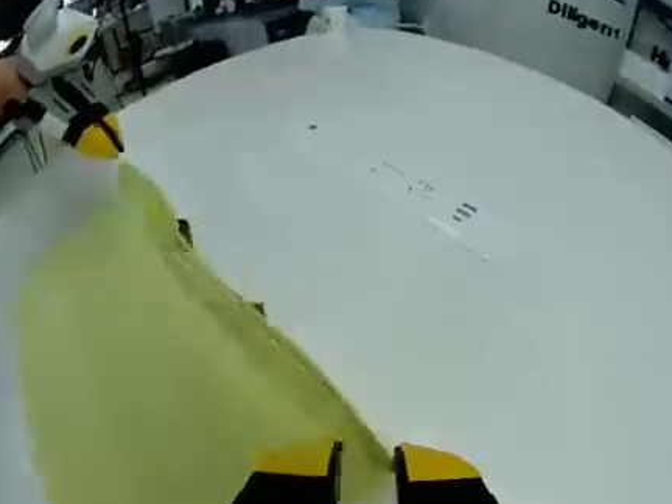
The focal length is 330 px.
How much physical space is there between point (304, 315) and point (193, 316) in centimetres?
7.3

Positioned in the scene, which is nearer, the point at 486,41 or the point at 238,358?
the point at 238,358

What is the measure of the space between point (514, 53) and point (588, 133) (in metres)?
2.038

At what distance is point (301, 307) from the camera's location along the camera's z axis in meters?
0.204

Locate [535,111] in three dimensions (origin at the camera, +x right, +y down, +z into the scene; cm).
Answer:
(29.2, -22.3, 39.8)

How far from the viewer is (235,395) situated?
0.521ft

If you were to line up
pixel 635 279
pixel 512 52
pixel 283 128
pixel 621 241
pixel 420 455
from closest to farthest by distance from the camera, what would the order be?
pixel 420 455 → pixel 635 279 → pixel 621 241 → pixel 283 128 → pixel 512 52

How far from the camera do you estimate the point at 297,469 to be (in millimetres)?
79

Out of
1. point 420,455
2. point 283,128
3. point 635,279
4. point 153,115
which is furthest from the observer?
point 153,115

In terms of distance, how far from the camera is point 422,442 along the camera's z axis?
0.471ft

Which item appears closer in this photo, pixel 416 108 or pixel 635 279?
pixel 635 279

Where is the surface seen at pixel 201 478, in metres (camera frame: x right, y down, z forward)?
(-0.072, 0.112, 0.129)

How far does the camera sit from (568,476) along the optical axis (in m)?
0.115

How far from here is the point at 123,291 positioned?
0.213 meters

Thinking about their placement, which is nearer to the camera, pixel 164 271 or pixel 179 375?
pixel 179 375

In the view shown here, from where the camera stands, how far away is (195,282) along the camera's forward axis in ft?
0.715

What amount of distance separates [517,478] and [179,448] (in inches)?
7.15

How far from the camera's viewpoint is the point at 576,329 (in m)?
0.175

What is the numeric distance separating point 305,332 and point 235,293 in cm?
5.8

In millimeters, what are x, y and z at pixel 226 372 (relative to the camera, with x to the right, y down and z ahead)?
(-62, 66, 169)

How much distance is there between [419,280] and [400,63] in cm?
49.0

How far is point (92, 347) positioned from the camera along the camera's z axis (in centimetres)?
18.3

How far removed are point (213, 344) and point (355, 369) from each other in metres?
0.085
